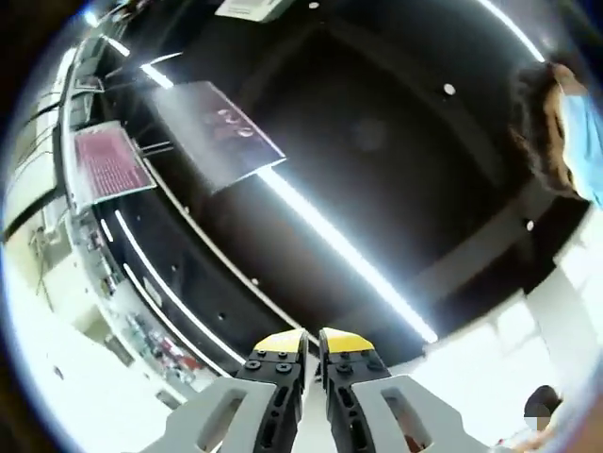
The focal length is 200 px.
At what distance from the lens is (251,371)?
63mm

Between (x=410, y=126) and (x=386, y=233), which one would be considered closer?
(x=410, y=126)

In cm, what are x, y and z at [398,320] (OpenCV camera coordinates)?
(107.9, 102.3, 214.4)

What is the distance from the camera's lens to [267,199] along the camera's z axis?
198.1cm

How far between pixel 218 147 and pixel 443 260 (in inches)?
73.23

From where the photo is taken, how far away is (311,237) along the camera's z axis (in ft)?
6.596

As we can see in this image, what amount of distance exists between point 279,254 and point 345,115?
1.583 m

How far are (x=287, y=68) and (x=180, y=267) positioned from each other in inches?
124.84

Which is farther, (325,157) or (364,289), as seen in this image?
(364,289)

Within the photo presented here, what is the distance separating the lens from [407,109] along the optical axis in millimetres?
1076

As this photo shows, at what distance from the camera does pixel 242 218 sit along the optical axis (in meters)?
2.181

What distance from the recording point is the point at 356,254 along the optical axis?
5.680 ft

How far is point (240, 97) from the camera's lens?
1326mm

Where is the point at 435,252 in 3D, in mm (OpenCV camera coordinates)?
(1108, 135, 1517)

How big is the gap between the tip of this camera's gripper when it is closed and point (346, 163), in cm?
142.9

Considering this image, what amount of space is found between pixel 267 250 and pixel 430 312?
2009mm

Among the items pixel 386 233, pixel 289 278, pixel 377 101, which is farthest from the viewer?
pixel 289 278

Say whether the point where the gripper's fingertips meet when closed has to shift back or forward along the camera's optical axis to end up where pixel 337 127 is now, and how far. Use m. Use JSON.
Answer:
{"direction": "forward", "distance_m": 1.147}

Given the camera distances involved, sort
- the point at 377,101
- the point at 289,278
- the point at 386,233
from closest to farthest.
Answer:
the point at 377,101, the point at 386,233, the point at 289,278

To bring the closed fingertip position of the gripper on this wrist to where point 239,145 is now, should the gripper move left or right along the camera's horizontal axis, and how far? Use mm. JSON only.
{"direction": "left", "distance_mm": 234}

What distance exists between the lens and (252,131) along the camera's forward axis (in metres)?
0.669

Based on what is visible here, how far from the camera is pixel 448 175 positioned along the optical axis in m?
1.206

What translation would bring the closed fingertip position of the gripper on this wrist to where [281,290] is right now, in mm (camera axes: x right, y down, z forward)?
(-372, 628, 2363)

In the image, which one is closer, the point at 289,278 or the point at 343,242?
the point at 343,242

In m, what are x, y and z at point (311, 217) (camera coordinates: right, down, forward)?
(0.008, -0.163, 1.662)

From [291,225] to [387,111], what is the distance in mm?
1379

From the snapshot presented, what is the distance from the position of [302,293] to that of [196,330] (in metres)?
3.020
